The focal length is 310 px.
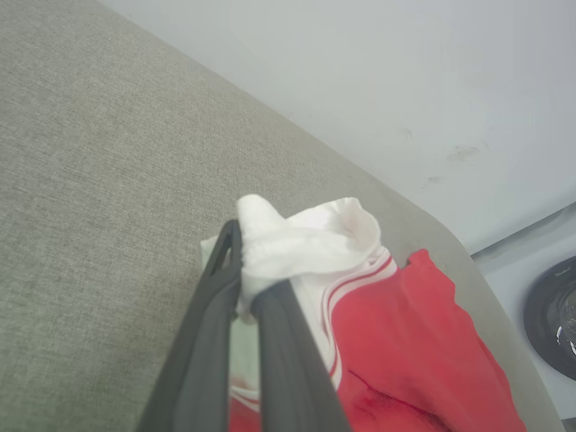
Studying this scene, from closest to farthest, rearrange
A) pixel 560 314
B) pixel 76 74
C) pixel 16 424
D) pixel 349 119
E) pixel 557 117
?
pixel 16 424 → pixel 76 74 → pixel 349 119 → pixel 557 117 → pixel 560 314

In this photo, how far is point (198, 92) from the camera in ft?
1.039

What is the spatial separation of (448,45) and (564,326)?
1011mm

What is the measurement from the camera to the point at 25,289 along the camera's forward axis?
0.411 ft

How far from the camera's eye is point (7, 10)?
0.205 metres

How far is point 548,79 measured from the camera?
720 mm

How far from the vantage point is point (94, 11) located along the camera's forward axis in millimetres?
289

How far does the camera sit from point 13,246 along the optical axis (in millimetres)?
129

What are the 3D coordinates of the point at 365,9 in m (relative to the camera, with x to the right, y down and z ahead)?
(0.143, -0.379, 0.551)

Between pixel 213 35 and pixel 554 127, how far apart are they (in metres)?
0.891

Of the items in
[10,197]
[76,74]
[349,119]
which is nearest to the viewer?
[10,197]

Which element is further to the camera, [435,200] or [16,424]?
[435,200]

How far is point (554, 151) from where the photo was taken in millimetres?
891

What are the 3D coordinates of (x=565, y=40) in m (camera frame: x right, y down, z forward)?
(0.591, -0.375, 0.655)

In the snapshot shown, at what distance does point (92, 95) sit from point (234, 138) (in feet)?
0.436

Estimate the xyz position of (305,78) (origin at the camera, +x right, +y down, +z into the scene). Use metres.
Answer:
(0.035, -0.287, 0.626)

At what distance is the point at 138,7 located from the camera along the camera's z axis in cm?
48.5

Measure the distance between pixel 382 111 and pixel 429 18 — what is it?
196mm

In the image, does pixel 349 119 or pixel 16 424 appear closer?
pixel 16 424

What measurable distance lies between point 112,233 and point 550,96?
98.7cm

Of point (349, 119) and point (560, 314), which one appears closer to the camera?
point (349, 119)

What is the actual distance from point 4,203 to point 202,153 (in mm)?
148

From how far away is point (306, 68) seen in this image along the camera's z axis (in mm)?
613
